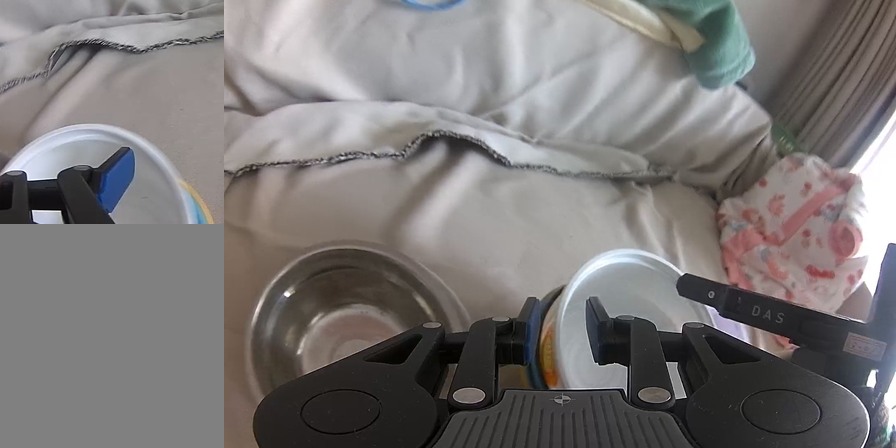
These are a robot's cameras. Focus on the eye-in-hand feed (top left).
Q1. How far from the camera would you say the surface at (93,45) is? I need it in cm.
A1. 49.4 centimeters.

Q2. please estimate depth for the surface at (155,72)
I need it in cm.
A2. 40.2 centimeters.

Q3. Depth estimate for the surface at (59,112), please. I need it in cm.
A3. 40.9 centimeters.

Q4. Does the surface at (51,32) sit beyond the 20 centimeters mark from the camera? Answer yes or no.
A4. Yes.

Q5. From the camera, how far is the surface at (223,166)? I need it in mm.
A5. 270 millimeters.

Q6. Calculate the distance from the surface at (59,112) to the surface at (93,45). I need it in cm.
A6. 14.3 centimeters.

